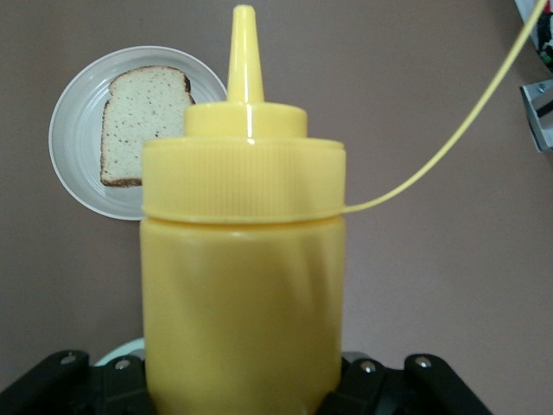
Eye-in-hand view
How far away does the bottle seen at x=244, y=259 sit from the point where this was shot, in m? Number only. 0.071
How far away does the spot at x=384, y=268 sit from the point where this was shot, in m? Number only. 0.352
How far away does the spot at x=289, y=344 sit from the point where this was shot, in m? Number only. 0.076
How far away does the spot at x=177, y=118 sit from the point where this was shot, in m? Number only. 0.364
